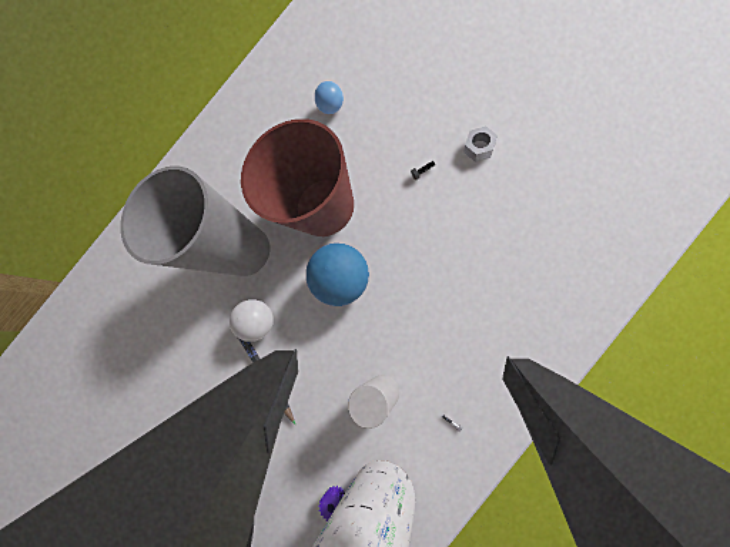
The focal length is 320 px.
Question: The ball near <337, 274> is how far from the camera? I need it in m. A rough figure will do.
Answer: around 0.26 m

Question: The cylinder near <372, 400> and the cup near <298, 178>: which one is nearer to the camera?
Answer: the cylinder

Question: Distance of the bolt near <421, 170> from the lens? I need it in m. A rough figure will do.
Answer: around 0.31 m

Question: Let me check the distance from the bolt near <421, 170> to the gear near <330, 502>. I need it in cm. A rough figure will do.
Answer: around 31 cm

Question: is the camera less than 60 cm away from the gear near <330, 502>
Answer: yes

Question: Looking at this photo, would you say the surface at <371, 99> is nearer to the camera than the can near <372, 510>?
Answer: no

